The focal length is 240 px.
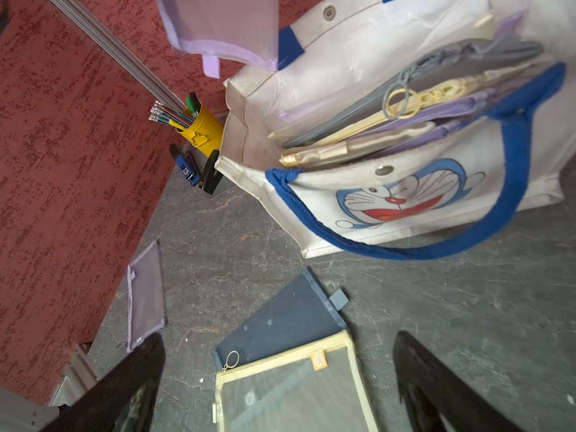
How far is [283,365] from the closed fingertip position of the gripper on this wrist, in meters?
0.305

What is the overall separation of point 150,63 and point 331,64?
626 millimetres

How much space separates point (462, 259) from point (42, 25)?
0.944m

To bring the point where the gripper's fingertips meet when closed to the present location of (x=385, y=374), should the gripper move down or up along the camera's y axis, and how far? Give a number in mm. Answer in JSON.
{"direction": "down", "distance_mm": 130}

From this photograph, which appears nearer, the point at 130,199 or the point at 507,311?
the point at 507,311

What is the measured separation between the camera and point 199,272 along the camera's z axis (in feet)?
1.715

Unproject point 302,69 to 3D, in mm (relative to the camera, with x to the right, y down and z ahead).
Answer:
(19, -183, 323)

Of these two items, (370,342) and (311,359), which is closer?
(370,342)

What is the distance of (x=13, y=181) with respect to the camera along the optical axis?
1.670ft

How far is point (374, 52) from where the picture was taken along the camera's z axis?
31.2cm

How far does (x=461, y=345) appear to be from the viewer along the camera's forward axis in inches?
11.14

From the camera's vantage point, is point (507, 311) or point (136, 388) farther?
point (507, 311)

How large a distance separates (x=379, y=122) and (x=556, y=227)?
25.1 centimetres

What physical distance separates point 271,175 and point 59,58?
0.737 meters

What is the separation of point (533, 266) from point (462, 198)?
0.111m

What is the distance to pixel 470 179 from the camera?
0.748 ft

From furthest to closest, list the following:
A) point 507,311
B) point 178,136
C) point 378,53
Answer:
point 178,136 → point 378,53 → point 507,311

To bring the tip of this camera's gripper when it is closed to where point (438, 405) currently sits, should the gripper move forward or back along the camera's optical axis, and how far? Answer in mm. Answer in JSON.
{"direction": "back", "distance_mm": 21}

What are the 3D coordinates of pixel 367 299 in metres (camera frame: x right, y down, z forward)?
(0.109, 0.108, 0.347)

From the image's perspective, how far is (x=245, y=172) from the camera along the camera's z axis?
0.771 ft

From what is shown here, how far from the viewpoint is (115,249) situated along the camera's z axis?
0.697 metres

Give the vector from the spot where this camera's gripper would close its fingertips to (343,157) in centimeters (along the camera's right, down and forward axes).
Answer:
(5.0, -9.4, 10.5)

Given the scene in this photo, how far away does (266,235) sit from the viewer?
1.557 feet

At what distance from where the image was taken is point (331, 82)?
344 mm

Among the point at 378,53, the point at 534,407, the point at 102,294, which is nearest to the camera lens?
the point at 534,407

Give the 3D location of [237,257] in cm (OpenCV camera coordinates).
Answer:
(-10.3, 7.7, 48.6)

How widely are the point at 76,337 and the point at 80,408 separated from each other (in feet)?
2.719
